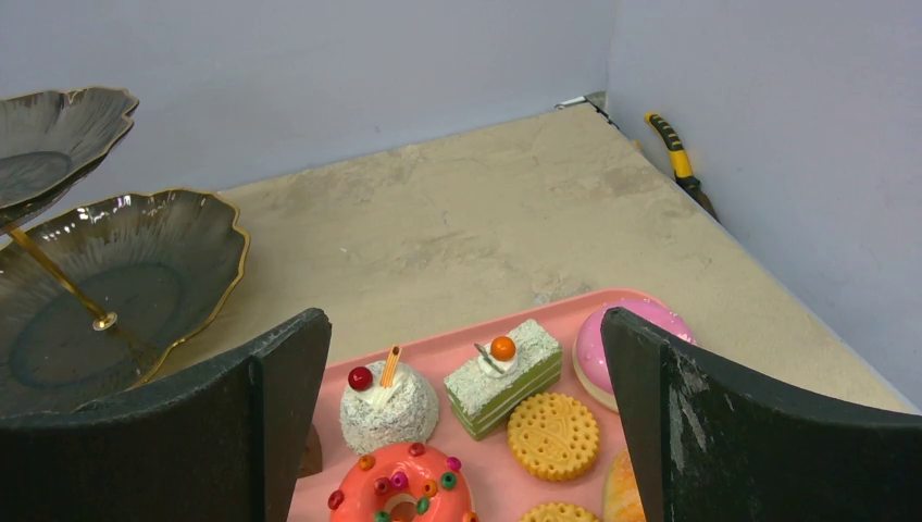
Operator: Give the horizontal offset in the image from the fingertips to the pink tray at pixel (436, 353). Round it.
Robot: left by 0.02 meters
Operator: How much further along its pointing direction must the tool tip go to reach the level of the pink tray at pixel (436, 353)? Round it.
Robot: around 0.06 meters
